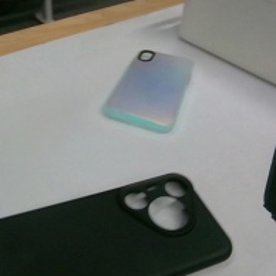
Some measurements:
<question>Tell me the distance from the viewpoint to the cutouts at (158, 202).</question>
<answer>From the viewpoint of this photo, the cutouts at (158, 202) are 0.243m away.</answer>
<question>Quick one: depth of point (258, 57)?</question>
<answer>The distance from the camera to point (258, 57) is 0.400m.</answer>
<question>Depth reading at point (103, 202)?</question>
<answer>The depth at point (103, 202) is 0.232m.</answer>
